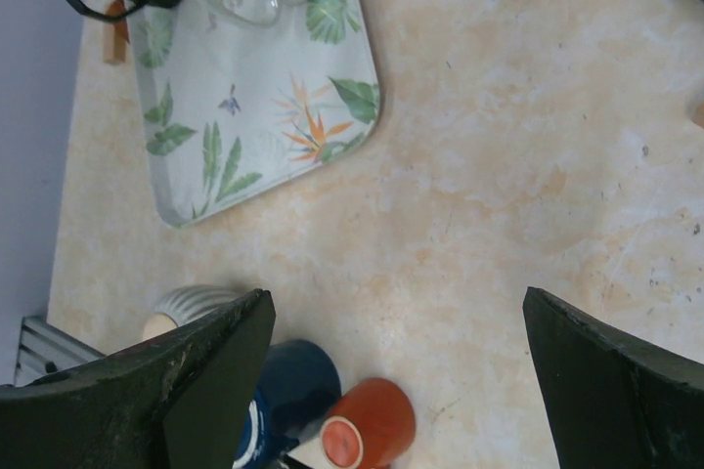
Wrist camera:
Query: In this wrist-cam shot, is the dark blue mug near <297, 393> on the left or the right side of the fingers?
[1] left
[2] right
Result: 1
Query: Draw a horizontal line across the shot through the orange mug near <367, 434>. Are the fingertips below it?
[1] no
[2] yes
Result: 1
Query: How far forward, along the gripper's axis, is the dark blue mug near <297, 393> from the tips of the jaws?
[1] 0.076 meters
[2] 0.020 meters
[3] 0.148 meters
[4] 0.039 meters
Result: 4
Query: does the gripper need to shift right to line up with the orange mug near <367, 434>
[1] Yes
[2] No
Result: 2
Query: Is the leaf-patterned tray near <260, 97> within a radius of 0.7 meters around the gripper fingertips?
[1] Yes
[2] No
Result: 1
